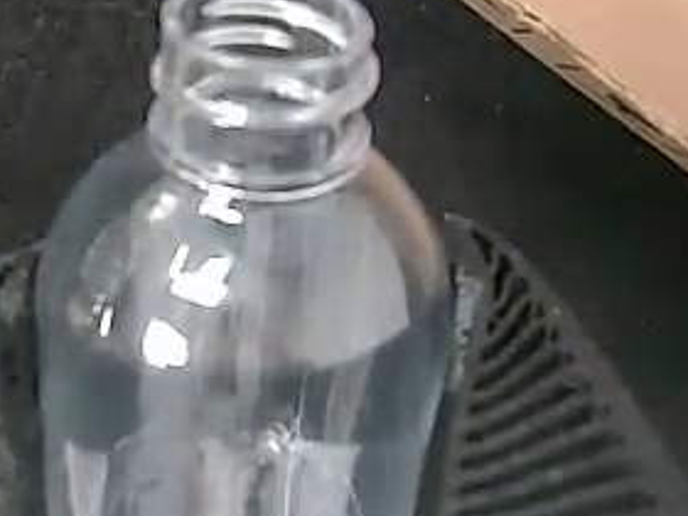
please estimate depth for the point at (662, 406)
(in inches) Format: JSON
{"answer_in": 8.3}

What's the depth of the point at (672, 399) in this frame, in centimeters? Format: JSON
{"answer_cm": 21.1}

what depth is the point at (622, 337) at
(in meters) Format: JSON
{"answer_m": 0.209}

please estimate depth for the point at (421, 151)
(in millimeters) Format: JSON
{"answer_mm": 204}

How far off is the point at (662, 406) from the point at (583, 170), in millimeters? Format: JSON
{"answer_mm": 45}

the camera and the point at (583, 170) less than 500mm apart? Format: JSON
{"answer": true}

